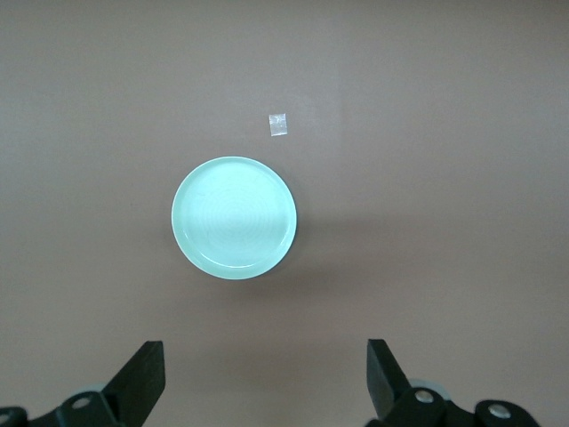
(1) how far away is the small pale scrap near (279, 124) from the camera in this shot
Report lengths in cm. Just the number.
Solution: 50.0
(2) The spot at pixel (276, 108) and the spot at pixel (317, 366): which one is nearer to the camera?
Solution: spot at pixel (276, 108)
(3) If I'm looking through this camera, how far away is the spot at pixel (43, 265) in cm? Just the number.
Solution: 53.9
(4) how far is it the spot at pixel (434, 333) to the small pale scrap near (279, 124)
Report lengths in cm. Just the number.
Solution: 41.8
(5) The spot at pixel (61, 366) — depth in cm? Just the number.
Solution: 57.2
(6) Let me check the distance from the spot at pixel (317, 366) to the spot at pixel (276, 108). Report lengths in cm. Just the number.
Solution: 41.9
